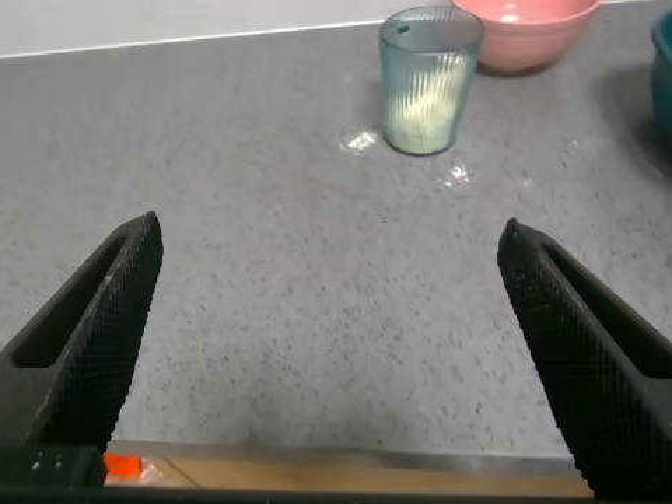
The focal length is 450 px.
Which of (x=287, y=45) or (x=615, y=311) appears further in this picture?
(x=287, y=45)

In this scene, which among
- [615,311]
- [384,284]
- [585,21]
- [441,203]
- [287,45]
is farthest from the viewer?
[287,45]

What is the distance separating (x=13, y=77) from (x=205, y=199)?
442mm

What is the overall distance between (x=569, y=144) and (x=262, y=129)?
0.30 metres

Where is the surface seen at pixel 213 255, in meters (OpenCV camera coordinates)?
(-0.105, 0.003, 0.380)

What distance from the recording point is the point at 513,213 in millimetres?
394

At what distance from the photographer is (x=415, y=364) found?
0.31 m

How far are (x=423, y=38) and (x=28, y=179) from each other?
1.443ft

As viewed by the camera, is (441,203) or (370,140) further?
(370,140)

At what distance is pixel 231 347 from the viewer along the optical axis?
12.75 inches

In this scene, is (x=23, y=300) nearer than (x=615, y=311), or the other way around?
(x=615, y=311)

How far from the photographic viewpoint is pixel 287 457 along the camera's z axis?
0.28 m

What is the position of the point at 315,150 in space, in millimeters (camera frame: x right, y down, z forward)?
(-22, -104, 462)

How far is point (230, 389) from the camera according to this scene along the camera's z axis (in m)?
0.30

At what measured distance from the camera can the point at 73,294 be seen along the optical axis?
0.277 feet

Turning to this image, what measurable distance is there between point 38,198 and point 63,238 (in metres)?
0.08

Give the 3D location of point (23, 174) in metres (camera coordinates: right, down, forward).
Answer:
(-0.348, -0.087, 0.467)

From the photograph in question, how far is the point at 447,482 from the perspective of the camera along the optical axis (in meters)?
0.27

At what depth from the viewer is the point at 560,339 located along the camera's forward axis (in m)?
0.10

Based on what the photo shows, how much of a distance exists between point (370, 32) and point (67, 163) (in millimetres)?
419

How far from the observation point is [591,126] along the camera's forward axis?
0.46 metres

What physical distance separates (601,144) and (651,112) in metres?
0.07

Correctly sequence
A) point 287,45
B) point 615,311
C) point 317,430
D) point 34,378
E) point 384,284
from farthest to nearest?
1. point 287,45
2. point 384,284
3. point 317,430
4. point 615,311
5. point 34,378
